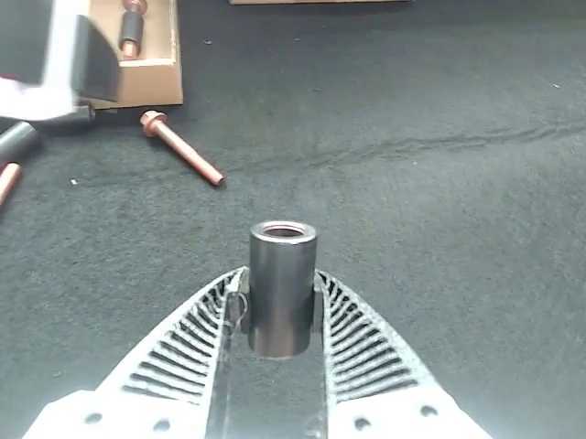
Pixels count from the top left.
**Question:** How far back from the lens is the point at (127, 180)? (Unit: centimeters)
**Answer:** about 30.4 centimeters

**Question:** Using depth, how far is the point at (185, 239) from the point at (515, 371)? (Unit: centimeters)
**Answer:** about 22.3 centimeters

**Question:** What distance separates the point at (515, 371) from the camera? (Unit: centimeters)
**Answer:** about 25.0 centimeters

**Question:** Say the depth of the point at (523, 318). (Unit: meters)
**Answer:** about 0.268 meters

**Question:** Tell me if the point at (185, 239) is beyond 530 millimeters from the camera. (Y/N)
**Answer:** N

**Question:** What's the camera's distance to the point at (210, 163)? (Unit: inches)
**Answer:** about 12.5 inches

